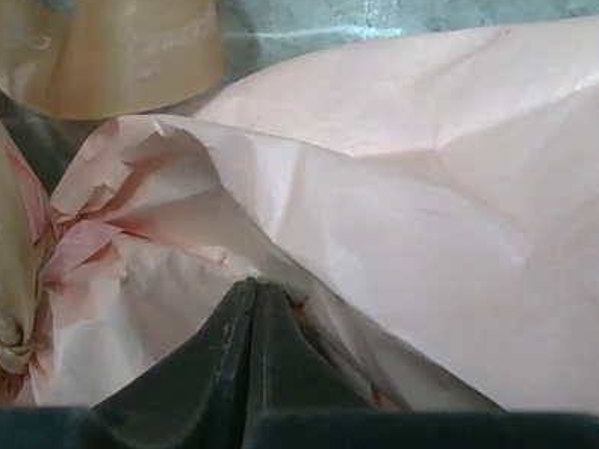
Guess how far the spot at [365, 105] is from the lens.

5 in

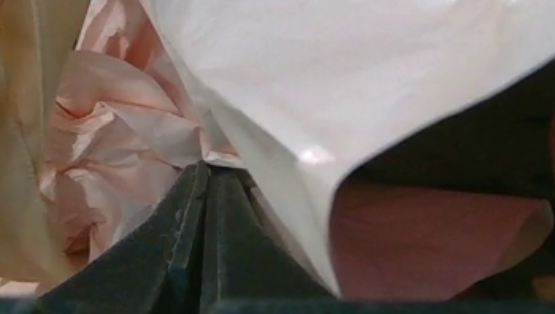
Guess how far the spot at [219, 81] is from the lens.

3 in

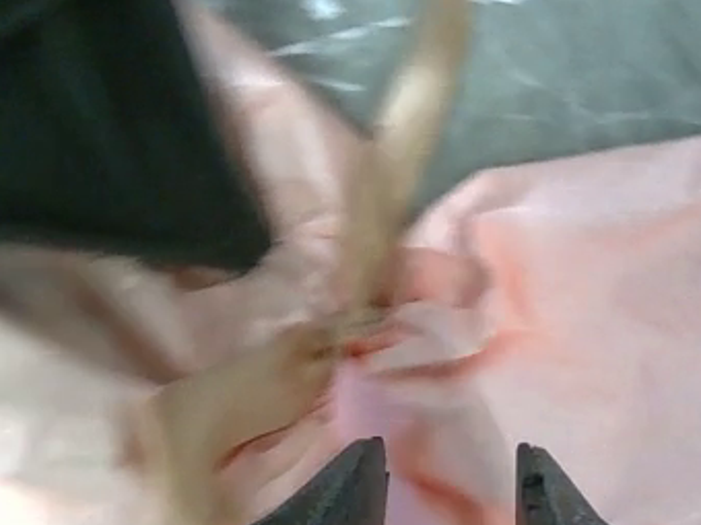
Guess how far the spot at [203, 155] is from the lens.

8 in

